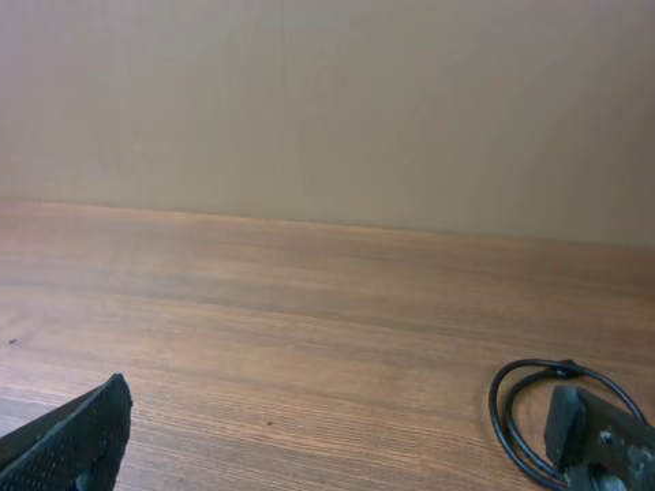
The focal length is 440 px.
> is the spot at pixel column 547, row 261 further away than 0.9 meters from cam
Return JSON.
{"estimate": false}
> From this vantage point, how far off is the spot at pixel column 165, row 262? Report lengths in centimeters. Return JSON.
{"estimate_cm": 55.0}
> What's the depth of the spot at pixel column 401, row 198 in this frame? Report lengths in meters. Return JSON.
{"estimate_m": 0.622}
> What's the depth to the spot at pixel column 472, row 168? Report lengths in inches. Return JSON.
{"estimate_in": 22.9}
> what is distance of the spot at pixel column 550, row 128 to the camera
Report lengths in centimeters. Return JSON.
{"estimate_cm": 54.1}
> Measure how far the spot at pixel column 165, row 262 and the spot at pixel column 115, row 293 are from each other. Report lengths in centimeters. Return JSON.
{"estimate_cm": 7.8}
